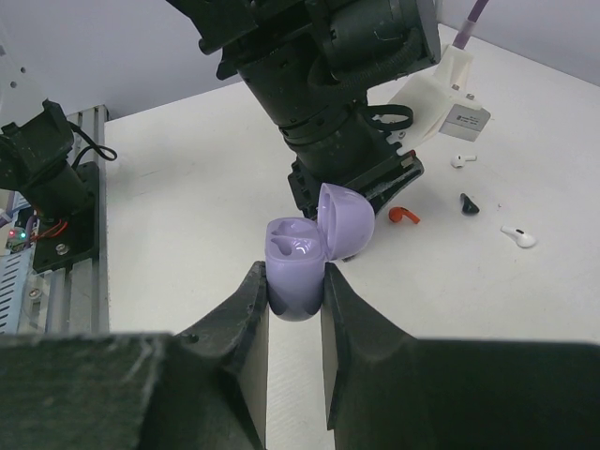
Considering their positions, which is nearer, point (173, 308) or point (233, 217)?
point (173, 308)

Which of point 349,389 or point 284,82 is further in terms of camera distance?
point 284,82

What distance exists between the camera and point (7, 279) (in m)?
0.41

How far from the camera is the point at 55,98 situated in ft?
2.16

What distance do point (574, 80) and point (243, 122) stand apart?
1.657ft

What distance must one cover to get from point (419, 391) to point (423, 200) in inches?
15.24

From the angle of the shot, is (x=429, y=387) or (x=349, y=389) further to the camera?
(x=349, y=389)

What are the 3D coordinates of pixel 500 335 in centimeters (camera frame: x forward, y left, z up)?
(28.9, -15.9, -8.6)

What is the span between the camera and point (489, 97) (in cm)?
53.9

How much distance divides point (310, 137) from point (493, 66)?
0.52 meters

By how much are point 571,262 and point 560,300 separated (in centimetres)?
4.7

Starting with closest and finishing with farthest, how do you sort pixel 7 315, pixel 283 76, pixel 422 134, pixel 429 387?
1. pixel 429 387
2. pixel 283 76
3. pixel 422 134
4. pixel 7 315

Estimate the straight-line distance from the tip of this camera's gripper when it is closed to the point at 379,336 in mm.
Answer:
75

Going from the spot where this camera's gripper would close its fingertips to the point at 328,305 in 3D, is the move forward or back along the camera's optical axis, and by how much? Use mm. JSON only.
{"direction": "back", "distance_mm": 32}

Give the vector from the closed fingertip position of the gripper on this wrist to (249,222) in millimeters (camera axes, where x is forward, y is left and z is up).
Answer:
(265, 57, 23)

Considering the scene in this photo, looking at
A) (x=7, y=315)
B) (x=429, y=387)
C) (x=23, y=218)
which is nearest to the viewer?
(x=429, y=387)

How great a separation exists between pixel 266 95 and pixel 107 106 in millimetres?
603

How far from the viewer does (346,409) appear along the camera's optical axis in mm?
77

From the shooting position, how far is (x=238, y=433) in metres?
0.07

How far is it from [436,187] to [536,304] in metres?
0.16

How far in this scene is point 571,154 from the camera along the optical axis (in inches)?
16.84

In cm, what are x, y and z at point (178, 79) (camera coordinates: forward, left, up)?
(71.3, 24.2, 29.2)

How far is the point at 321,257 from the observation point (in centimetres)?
11.8

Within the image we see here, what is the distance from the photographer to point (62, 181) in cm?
42.6

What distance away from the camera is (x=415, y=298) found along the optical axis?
0.32 metres

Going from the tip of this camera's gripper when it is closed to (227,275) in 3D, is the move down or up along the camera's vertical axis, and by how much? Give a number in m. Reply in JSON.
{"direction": "down", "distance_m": 0.030}

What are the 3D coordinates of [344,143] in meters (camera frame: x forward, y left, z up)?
(0.255, -0.030, 0.059)
